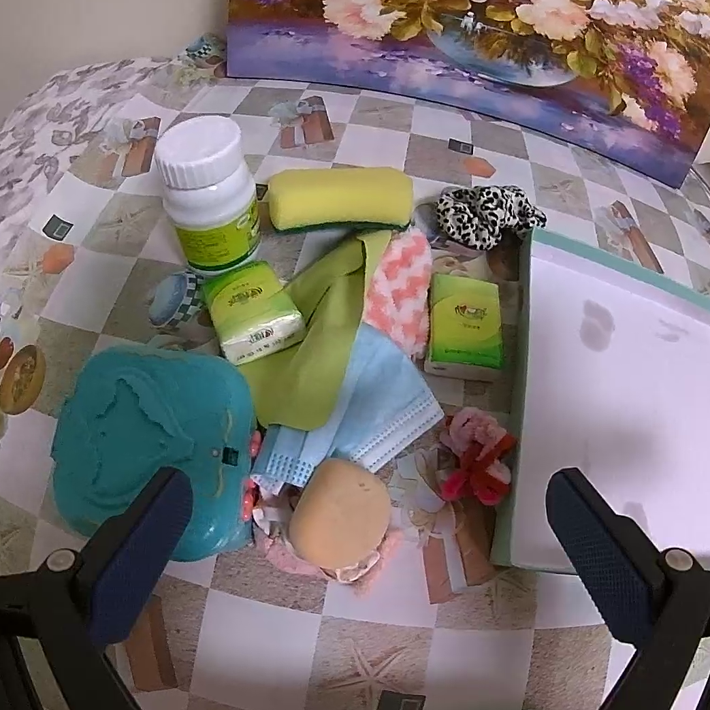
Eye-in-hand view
If the photo were rotated a quarter turn clockwise, would the tray at (647, 386) end up nearer the bottom or top?
Bottom.
Using screen coordinates where y increases downward, is the dy needed to move a cursor from the yellow sponge to the green tissue pack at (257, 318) positive or negative?
Positive.
